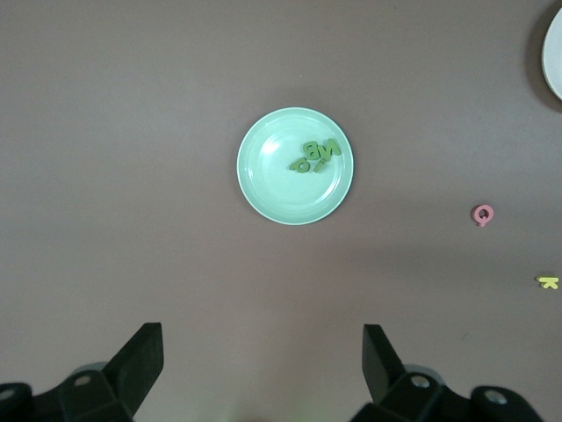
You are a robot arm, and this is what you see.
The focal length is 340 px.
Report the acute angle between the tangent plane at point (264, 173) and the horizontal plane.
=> 8°
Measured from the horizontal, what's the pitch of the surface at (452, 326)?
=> 0°
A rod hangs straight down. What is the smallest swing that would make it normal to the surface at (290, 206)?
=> 19°
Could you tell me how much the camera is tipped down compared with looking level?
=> 81°
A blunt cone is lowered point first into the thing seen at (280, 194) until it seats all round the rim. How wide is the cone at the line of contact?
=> 18.6 centimeters
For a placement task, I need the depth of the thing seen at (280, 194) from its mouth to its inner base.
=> 1.8 centimeters
